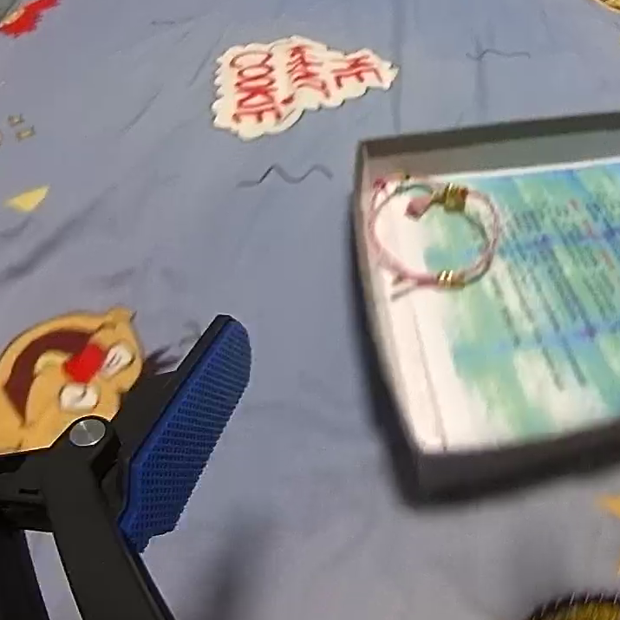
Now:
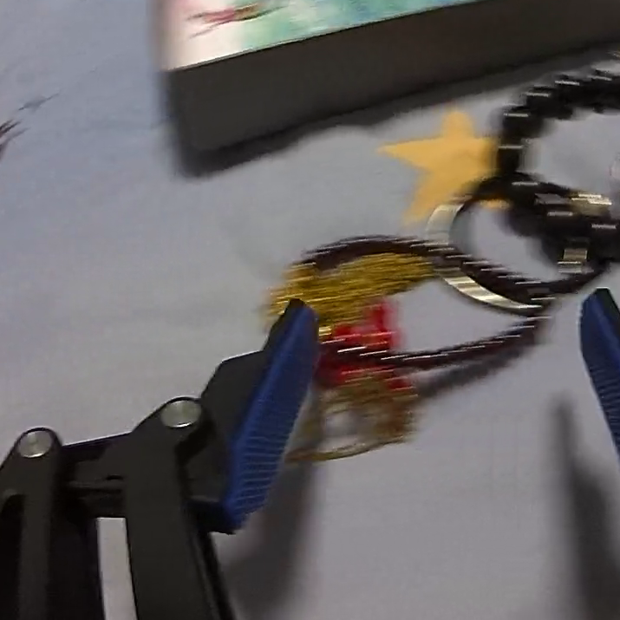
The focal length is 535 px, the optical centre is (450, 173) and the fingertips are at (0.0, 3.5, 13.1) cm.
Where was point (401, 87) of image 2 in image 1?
out of view
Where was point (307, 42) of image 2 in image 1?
[560, 440]
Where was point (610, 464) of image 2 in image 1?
out of view
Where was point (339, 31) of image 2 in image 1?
[589, 428]
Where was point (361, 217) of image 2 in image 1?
[579, 573]
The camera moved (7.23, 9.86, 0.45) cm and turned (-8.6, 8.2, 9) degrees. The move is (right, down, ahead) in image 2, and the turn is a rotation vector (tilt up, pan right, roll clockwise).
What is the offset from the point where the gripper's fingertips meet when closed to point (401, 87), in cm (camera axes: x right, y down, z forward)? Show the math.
Same point in image 1: out of view, so can't triangulate
Depth ≈ 20.0 cm
Right of the camera = (x - centre x) · depth / focal length = (401 - 450) · 20.0 / 535 = -1.8 cm
Down from the camera = (y - centre y) · depth / focal length = (87 - 173) · 20.0 / 535 = -3.2 cm
From the fingertips = (right, down, depth) - fingertips = (-1.8, -3.2, 20.0) - (0.0, 3.5, 13.1) = (-1.8, -6.7, 6.9) cm
If I closed now, would that point be between the fingertips? no
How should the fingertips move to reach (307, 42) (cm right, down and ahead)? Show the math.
Same point in image 1: (560, 440)
Lens distortion: too large to triangulate
Depth ≈ 16.9 cm
Right of the camera ≈ -4.7 cm
Down from the camera ≈ -4.3 cm
From the fingertips = (right, down, depth) - fingertips = (-4.7, -4.3, 16.9) - (0.0, 3.5, 13.1) = (-4.7, -7.8, 3.8) cm
If I closed now, would that point be between the fingertips? no
